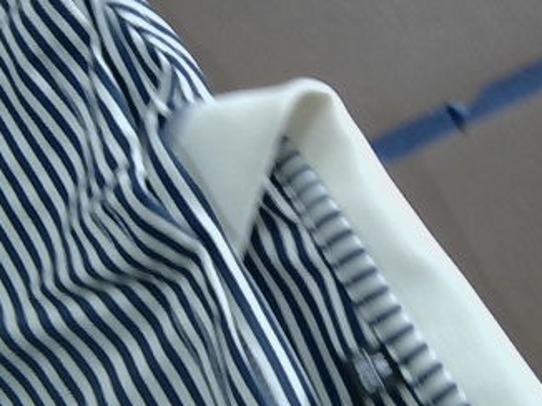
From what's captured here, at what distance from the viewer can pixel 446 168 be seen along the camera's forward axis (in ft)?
0.80

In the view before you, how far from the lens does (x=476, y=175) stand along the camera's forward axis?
24.2 centimetres

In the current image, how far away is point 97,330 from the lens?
9.14 inches

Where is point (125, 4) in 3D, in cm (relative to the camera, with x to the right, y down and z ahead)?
(-4.9, -6.8, 27.1)

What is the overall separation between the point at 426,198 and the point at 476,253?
2.3 centimetres

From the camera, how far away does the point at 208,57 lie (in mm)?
270

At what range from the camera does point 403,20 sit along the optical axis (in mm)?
260

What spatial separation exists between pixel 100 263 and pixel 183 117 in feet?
0.17

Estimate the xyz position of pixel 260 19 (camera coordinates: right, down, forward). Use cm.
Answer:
(-0.4, -6.3, 27.0)

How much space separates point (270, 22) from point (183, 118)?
0.164 ft

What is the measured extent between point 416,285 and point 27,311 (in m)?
0.12

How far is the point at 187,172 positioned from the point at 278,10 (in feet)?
0.23

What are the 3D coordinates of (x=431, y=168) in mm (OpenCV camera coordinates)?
(52, -11, 246)

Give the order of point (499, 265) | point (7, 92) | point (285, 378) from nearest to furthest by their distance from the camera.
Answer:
point (285, 378), point (499, 265), point (7, 92)

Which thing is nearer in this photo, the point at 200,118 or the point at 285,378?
the point at 285,378

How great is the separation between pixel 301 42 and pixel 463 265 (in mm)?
93

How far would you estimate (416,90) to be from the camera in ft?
0.83

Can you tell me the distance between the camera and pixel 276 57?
265 mm

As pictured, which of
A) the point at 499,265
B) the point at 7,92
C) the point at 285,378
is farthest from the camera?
the point at 7,92

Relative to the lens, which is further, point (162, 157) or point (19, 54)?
point (19, 54)

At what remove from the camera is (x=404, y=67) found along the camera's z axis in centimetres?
25.6

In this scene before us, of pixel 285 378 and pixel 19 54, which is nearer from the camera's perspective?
pixel 285 378

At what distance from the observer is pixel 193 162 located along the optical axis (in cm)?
24.3
